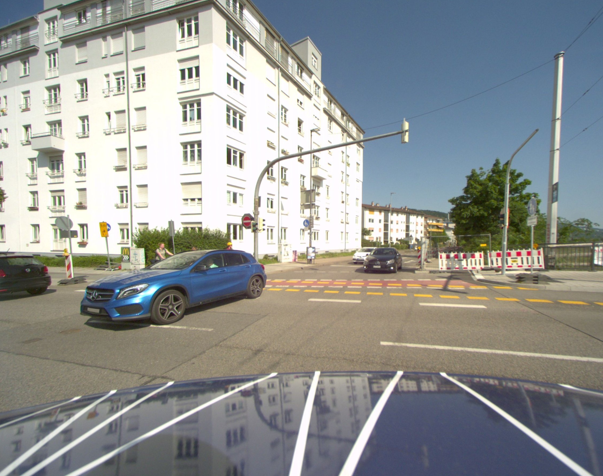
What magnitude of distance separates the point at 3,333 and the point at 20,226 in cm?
2600

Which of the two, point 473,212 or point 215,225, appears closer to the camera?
point 215,225

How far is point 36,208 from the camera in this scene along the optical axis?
22531 millimetres

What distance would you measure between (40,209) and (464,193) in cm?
4173

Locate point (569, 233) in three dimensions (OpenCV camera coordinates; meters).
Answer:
(19.83, -0.30, 16.71)

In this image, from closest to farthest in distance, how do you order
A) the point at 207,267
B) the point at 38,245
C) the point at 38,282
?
the point at 207,267, the point at 38,282, the point at 38,245

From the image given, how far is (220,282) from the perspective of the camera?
6.20 m

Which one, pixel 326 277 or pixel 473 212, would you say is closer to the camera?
pixel 326 277

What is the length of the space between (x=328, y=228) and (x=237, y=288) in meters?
23.7

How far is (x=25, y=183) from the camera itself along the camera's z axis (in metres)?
23.1

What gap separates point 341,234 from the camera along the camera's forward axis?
1336 inches

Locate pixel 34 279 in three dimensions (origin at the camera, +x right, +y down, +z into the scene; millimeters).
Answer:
(-8657, 1385, 8539)

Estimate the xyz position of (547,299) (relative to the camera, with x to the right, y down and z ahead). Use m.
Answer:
(7.35, 1.84, 6.71)

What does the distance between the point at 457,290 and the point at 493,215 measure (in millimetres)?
23574

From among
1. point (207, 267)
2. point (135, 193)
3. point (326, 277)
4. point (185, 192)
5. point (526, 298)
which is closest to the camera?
point (207, 267)

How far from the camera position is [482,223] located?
83.5ft

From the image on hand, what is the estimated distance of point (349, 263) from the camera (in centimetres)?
2281

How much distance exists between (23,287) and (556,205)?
21.9 m

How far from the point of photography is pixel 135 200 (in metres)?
19.3

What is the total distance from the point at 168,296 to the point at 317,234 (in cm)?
2382

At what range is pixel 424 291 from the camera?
834 centimetres

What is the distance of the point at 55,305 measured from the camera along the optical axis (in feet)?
26.1
